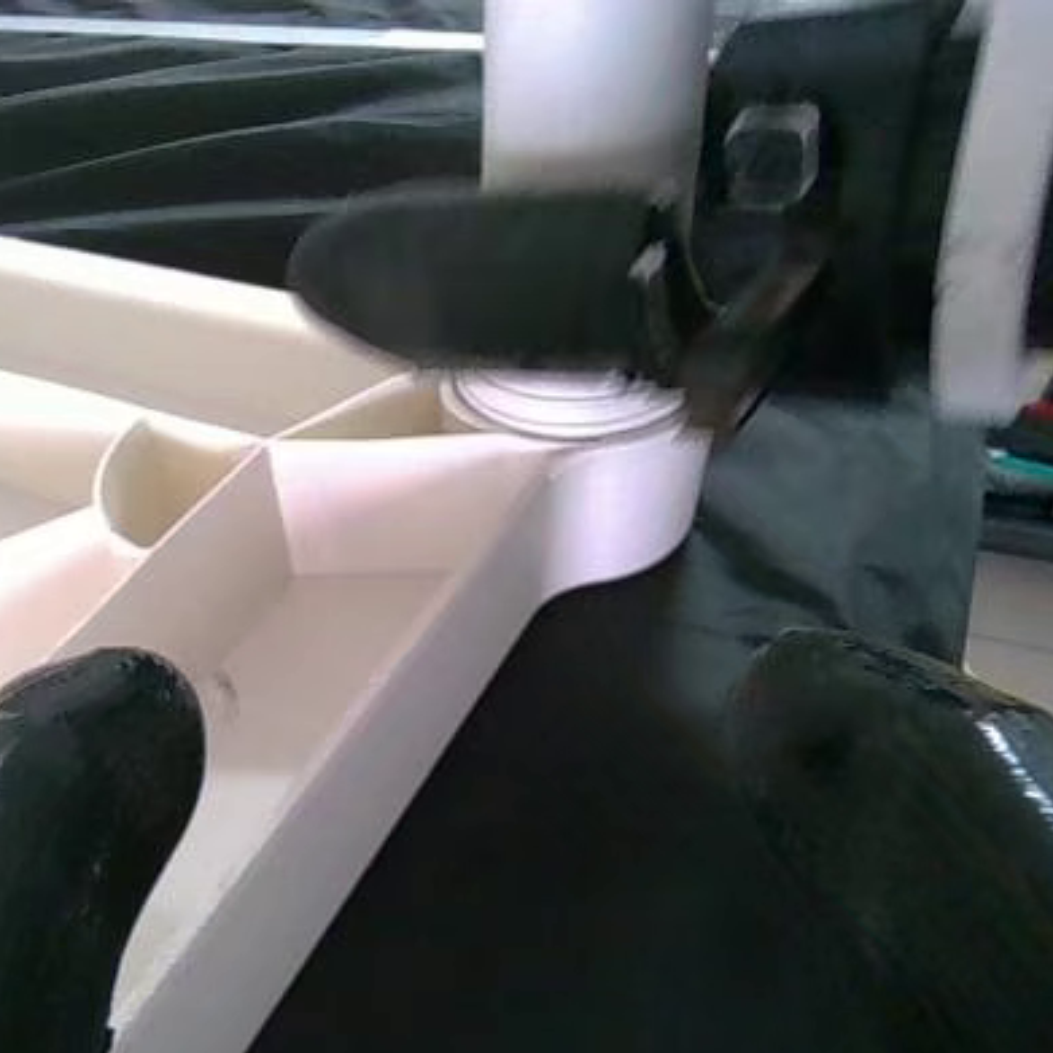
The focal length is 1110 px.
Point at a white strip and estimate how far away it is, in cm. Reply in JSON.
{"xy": [976, 370], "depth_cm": 16.0}
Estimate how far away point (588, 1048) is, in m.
0.17
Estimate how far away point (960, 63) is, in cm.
13.9
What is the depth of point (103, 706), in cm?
8.3
